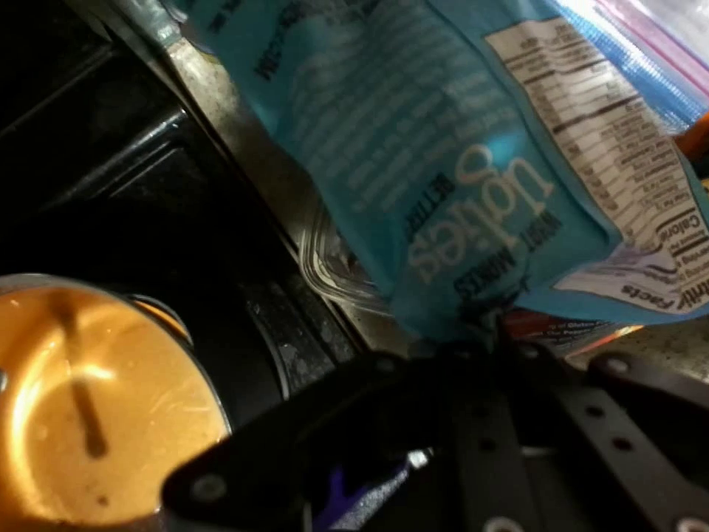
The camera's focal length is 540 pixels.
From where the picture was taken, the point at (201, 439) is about 0.401 metres away.
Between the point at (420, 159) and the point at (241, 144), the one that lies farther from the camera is the point at (241, 144).
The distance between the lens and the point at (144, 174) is 0.439 metres.
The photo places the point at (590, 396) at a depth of 0.101 metres.
